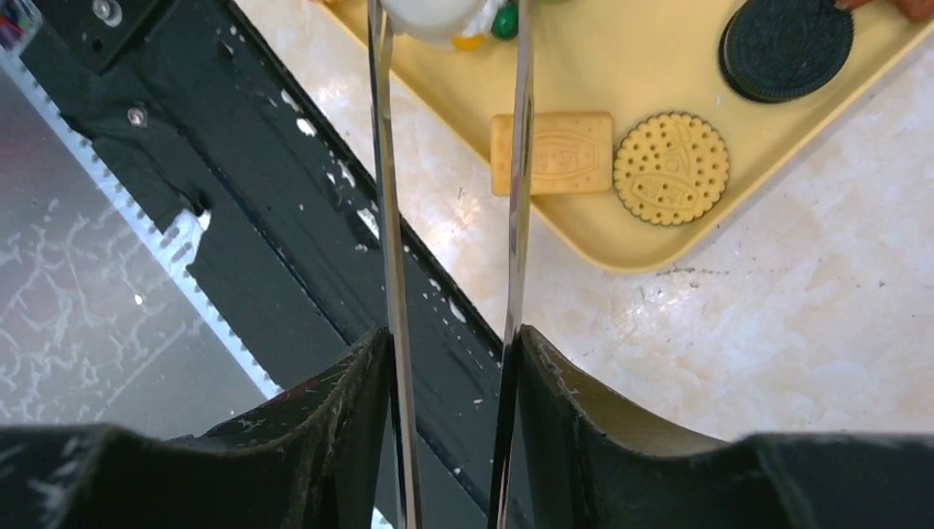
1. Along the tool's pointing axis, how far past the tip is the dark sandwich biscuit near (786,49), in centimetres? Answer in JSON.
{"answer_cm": 10.8}
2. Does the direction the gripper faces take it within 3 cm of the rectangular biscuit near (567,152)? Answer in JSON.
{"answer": false}
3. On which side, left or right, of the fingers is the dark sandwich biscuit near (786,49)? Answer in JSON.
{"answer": "right"}
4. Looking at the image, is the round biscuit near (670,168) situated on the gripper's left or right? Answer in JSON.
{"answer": "right"}
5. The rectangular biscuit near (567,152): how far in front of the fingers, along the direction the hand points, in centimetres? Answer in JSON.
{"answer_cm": 9.6}
